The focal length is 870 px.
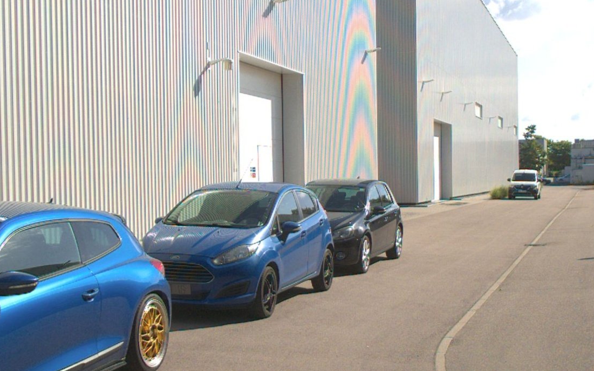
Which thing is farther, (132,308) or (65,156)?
(65,156)

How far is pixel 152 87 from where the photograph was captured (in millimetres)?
17092

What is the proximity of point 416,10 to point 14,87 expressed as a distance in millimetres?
32454

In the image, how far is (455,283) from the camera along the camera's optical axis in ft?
43.3

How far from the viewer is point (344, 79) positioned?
3042cm

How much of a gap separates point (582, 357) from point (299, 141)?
19.1m

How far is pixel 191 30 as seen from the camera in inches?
741

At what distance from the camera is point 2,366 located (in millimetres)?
5061

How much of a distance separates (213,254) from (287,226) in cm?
126

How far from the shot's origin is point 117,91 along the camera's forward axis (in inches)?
623

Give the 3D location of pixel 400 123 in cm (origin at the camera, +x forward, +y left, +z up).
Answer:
(4329, -511, 295)

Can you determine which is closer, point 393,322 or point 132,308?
point 132,308

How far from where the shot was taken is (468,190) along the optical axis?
6022cm

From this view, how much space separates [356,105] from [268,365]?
2505 cm

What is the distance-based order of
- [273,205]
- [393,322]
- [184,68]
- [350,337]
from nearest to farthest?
[350,337]
[393,322]
[273,205]
[184,68]

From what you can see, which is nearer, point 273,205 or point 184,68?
point 273,205

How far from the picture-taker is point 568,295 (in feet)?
37.2

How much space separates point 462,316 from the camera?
33.0 feet

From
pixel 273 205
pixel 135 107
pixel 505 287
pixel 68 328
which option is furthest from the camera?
pixel 135 107

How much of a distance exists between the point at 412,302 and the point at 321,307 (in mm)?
1283

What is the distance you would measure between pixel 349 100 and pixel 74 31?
57.3 ft

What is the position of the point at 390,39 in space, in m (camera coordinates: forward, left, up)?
(43.40, -4.63, 6.90)

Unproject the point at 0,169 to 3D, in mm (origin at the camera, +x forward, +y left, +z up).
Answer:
(12625, 4312, 229)
